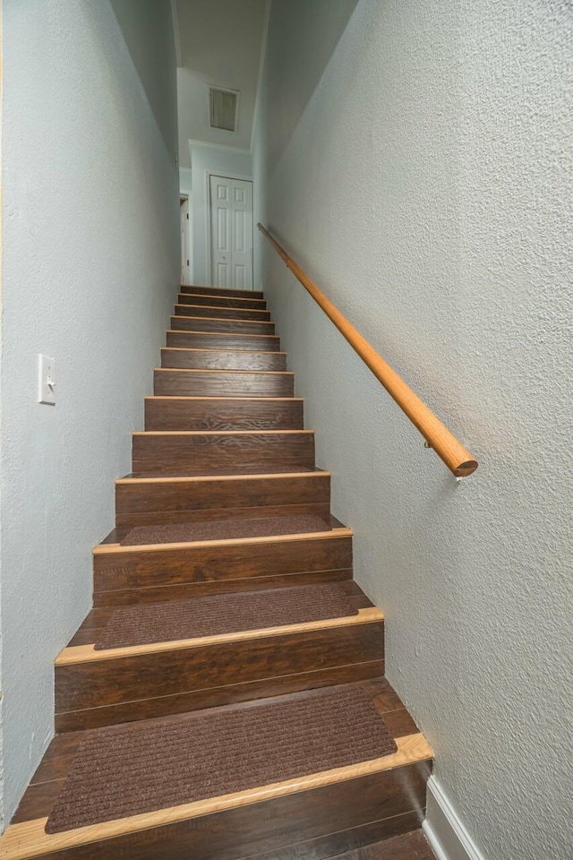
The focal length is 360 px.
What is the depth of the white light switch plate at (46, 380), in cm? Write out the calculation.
Endpoints: (47, 356), (46, 405)
Actual span ≈ 12.1 cm
Span in the image = √((47 - 46)² + (405 - 356)²) = 49 px
Distance from the camera = focal length × actual span / span in the image = 360 × 12.1 / 49 = 88.9 cm
